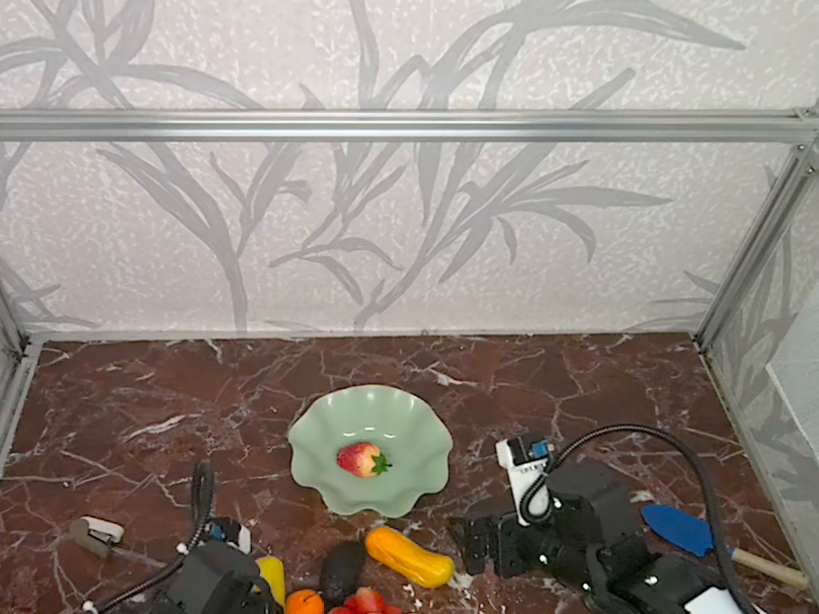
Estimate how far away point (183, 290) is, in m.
1.209
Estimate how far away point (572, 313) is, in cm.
125.9
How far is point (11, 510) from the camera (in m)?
1.028
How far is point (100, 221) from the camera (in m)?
1.102
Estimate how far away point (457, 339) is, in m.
1.248
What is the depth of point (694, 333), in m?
1.271
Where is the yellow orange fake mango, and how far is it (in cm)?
(431, 571), 92.4 cm
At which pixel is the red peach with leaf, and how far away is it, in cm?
(365, 461), 102.9 cm
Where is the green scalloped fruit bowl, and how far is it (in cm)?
(406, 430), 108.3 cm
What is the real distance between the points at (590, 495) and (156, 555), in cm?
59.1
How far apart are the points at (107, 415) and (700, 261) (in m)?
0.980
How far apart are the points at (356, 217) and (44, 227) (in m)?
0.474
